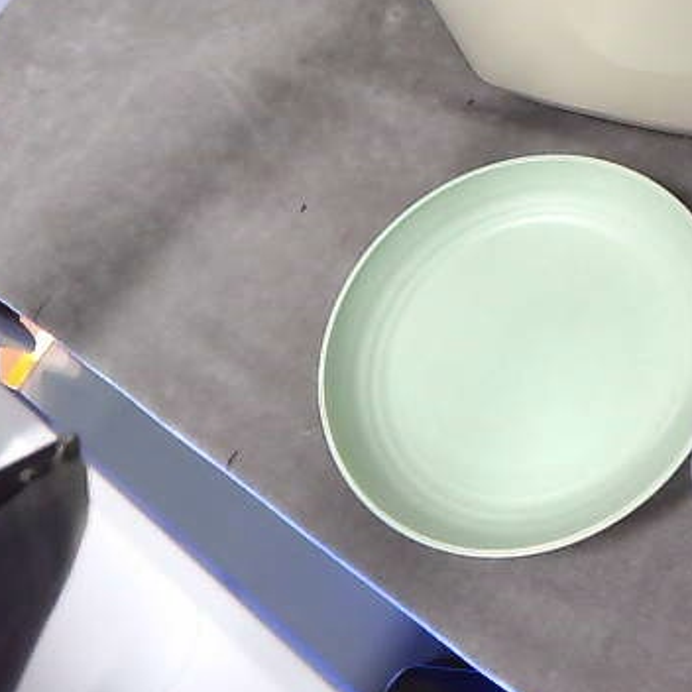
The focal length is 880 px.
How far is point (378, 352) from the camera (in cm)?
44.7
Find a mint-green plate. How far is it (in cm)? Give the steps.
Position in the image: (529, 352)
Edge pixels: (417, 541), (630, 169)
Apparent size = √((630 - 417)² + (541 - 169)²) = 429 px
Actual size ≈ 19.6 cm
Distance from the camera = focal length · actual size / apparent size = 880 · 19.6 / 429 = 40.2 cm
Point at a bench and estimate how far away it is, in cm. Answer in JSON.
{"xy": [211, 116], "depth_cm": 62.2}
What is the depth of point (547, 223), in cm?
44.5
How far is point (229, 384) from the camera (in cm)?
50.4
